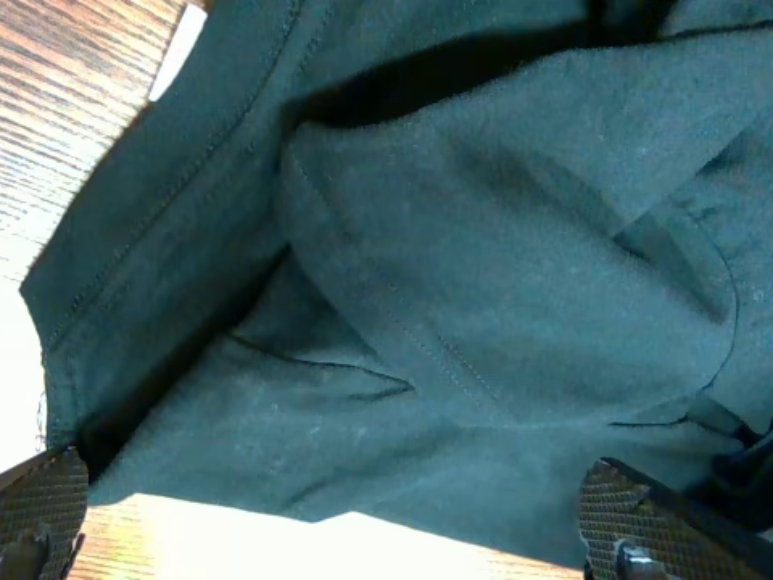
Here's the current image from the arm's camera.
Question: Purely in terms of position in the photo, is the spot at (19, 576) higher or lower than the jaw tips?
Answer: lower

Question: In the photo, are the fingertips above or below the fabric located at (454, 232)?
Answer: below

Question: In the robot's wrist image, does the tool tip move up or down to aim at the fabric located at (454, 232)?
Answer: up

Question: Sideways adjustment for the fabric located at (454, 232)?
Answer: right: 3.4 cm

